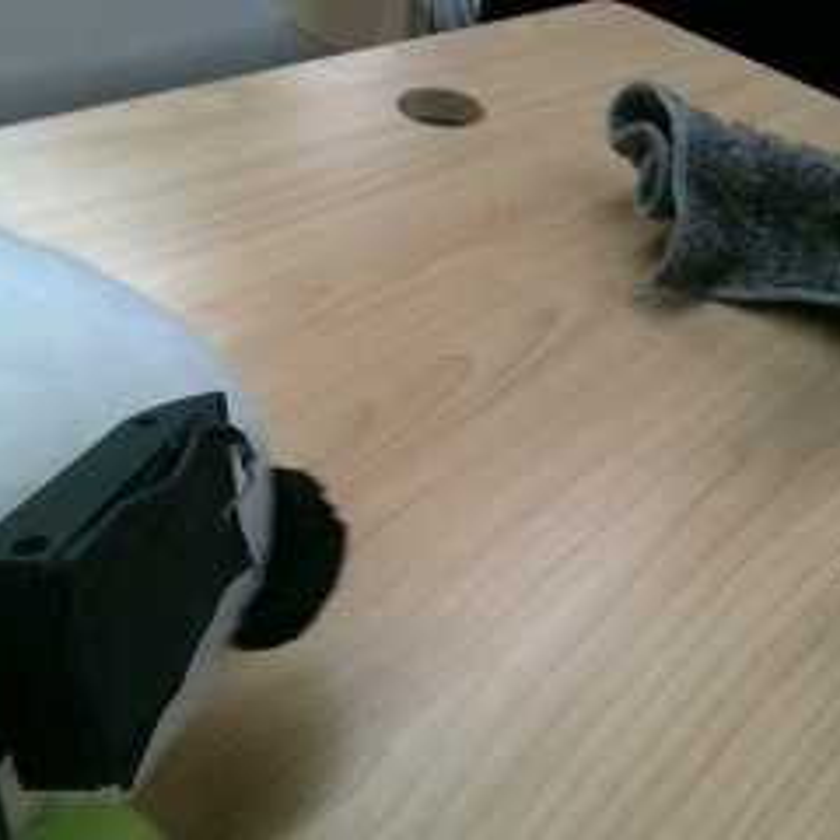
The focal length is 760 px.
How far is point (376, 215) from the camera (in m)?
0.341
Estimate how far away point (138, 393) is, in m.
0.123
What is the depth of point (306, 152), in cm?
37.0
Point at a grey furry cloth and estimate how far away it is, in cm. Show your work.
Position in the image: (743, 183)
Edges: (769, 302), (826, 151)
Span in the image = √((826 - 769)² + (302 - 151)²) = 161 px
Real span ≈ 6.7 cm
Distance from the camera = focal length × real span / span in the image = 760 × 6.7 / 161 = 31.6 cm
